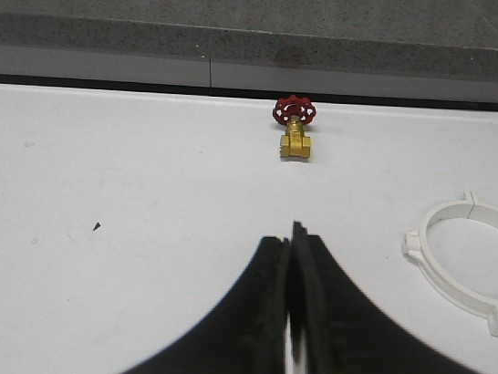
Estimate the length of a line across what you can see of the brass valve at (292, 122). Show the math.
True size ≈ 7.3 cm
Edges: (288, 156), (296, 97)
Size in the image = sqrt((296 - 288)^2 + (156 - 97)^2) = 60 px
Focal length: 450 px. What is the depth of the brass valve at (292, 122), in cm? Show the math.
Distance = focal length * true size / size in the image = 450 * 7.3 / 60 = 54.8 cm
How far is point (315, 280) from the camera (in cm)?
9.5
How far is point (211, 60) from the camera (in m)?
0.565
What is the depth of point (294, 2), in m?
0.619
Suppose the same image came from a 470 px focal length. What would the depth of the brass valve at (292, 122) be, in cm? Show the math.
Distance = focal length * true size / size in the image = 470 * 7.3 / 60 = 57.2 cm
